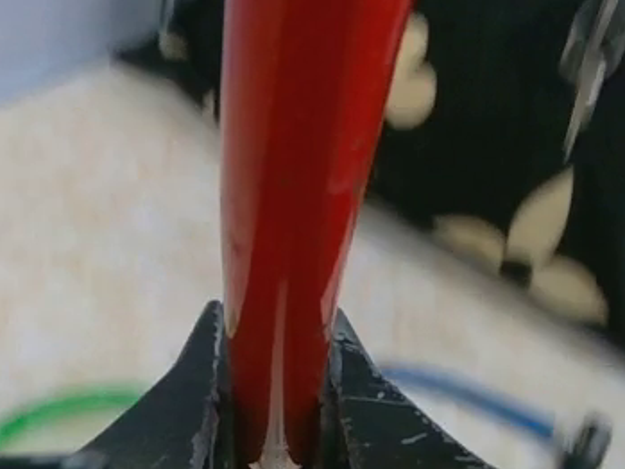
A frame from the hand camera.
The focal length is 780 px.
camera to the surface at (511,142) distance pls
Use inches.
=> It's roughly 25.7 in from the lens.
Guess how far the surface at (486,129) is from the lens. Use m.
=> Its depth is about 0.658 m.
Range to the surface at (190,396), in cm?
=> Maybe 9.8 cm.
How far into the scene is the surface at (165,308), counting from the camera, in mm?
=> Estimated at 586 mm.
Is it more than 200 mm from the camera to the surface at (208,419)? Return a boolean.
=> False
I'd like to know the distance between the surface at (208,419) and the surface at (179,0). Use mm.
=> ~895 mm
